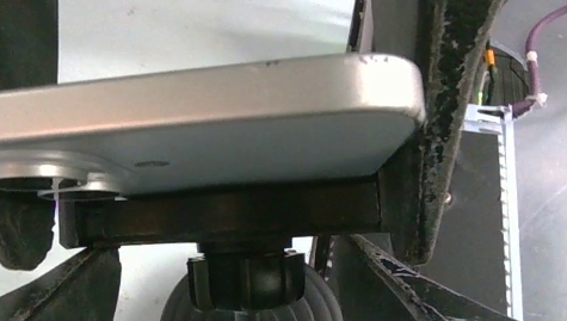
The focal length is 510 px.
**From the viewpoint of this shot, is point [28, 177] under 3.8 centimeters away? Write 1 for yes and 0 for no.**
0

